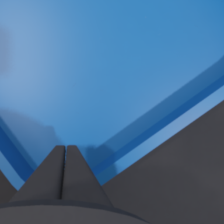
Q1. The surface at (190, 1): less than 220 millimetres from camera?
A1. Yes

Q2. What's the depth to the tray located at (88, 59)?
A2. 153 millimetres

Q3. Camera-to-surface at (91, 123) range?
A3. 155 millimetres

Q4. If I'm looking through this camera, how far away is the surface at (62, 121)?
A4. 153 millimetres

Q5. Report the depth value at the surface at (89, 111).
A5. 154 millimetres

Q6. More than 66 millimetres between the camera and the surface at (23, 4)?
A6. Yes

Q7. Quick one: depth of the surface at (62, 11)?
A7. 151 millimetres

